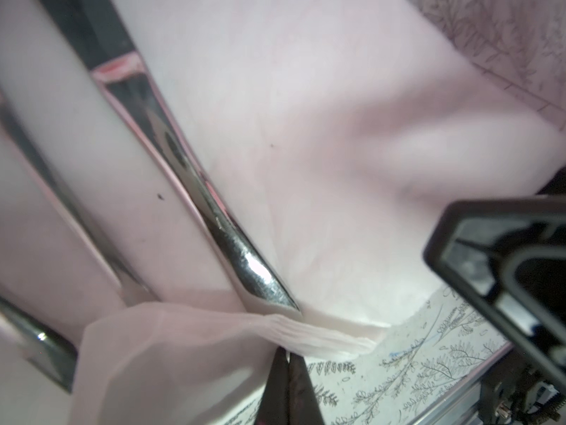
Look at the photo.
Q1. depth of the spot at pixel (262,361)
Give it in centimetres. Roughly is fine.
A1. The depth is 9 cm.

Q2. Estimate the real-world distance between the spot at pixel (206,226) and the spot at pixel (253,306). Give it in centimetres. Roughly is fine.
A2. About 3 cm, straight-line.

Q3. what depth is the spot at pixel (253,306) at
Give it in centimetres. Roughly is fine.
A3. Its depth is about 8 cm.

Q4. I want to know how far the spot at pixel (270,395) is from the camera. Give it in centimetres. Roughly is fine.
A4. Approximately 7 cm.

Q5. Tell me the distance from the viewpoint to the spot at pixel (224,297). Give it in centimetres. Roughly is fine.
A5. Looks like 8 cm.

